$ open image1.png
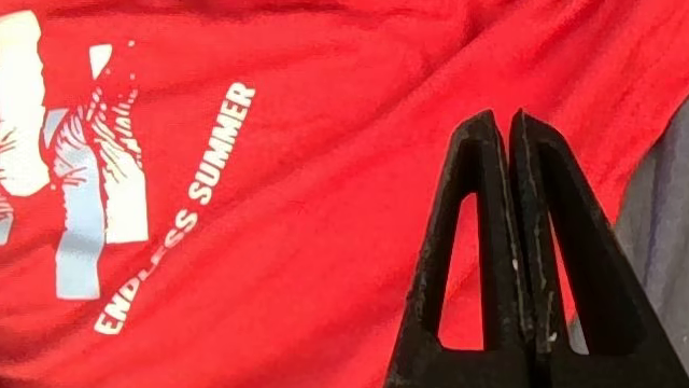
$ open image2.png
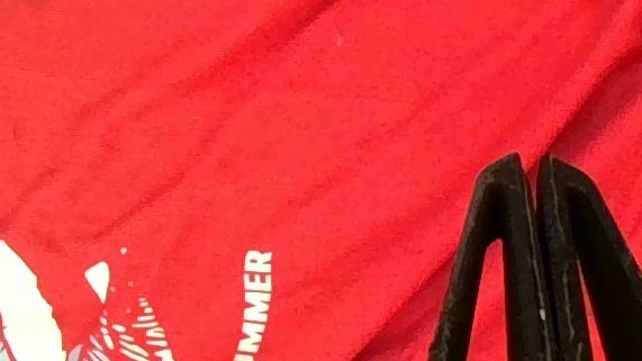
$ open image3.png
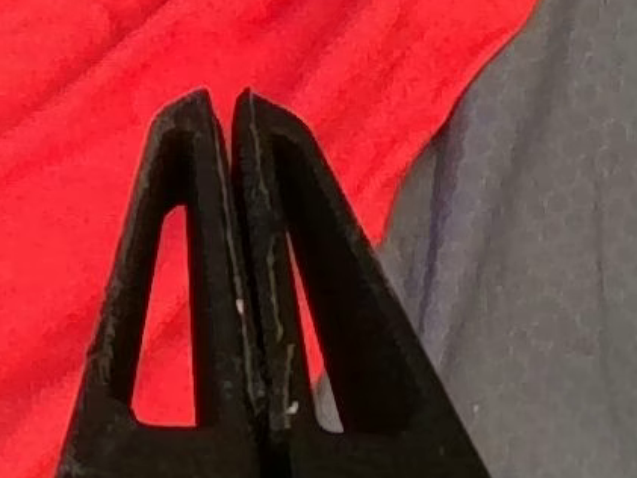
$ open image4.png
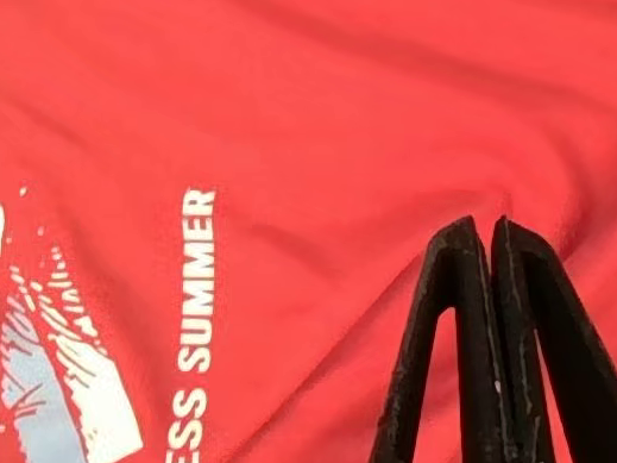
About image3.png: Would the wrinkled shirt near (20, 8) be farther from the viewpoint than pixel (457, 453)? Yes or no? yes
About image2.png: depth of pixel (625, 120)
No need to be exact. 25 centimetres
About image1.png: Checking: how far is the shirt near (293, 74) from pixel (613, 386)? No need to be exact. 25 centimetres
